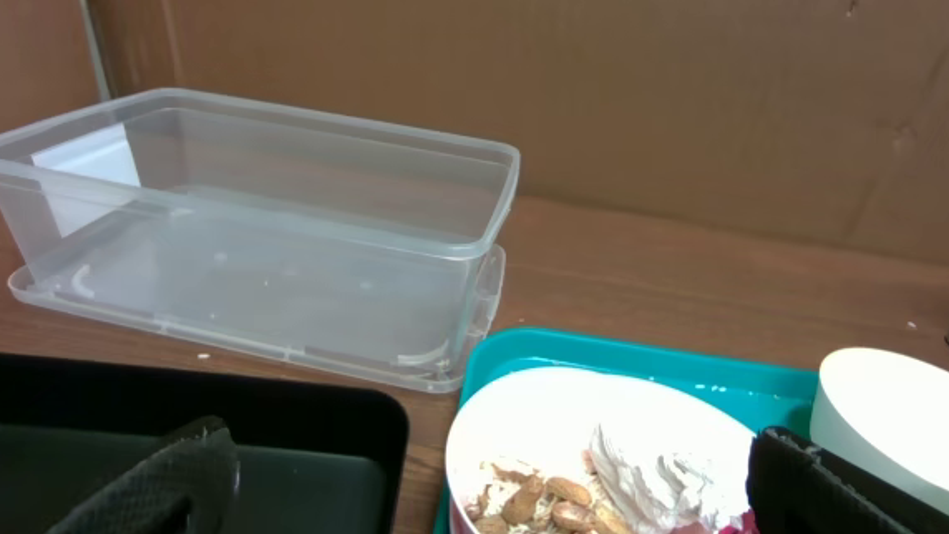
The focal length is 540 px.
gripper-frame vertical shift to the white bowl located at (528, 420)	13.8 cm down
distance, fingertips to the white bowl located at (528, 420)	20.9 cm
